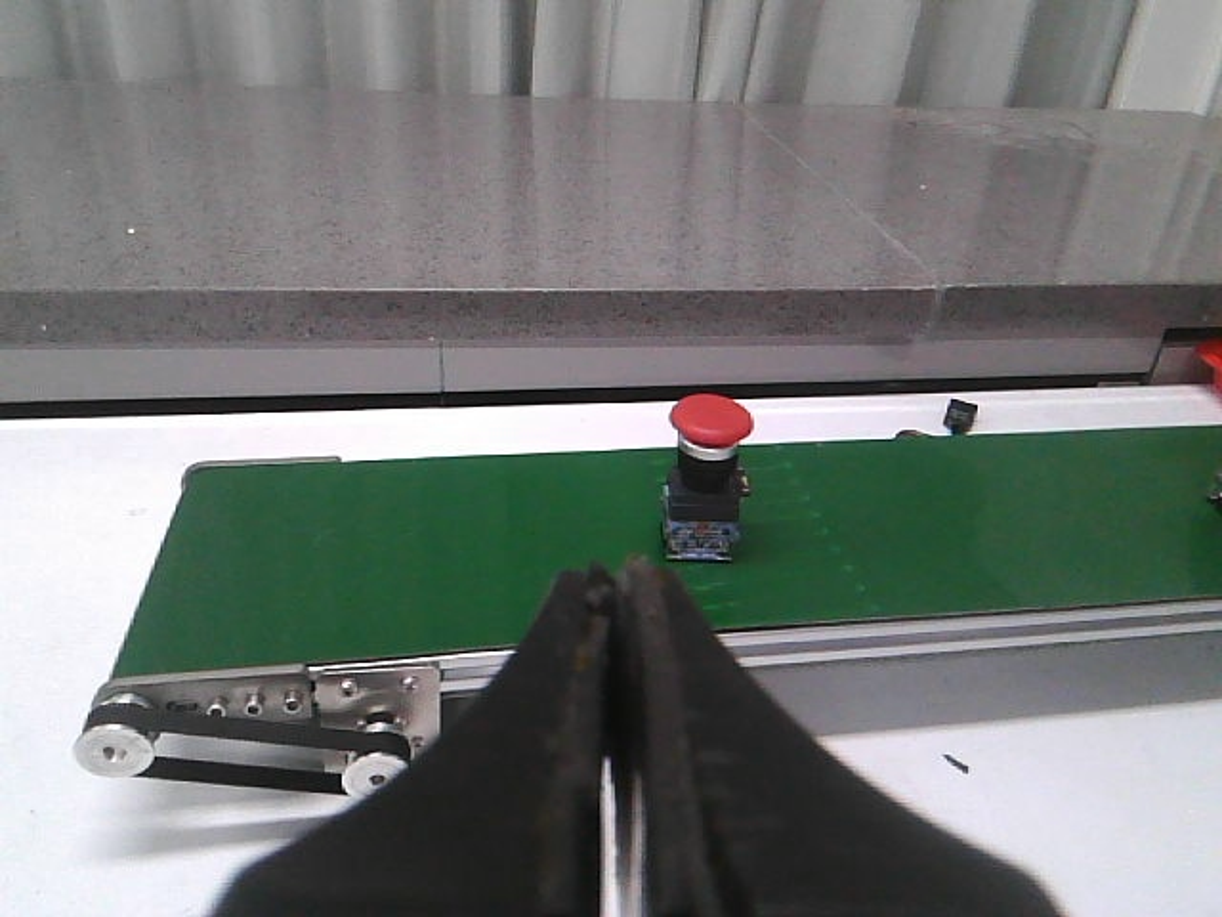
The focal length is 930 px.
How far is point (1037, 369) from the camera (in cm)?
77.4
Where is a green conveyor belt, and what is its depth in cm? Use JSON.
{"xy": [426, 554], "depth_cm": 44.5}
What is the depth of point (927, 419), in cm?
72.0
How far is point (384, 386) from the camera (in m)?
0.69
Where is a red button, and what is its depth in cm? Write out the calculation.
Pixel: (711, 421)
Endpoints: (671, 421), (753, 421)
Apparent size = 753 - 671 = 82 px
Physical size ≈ 3.7 cm
Depth = focal length × physical size / apparent size = 930 × 3.7 / 82 = 42.0 cm
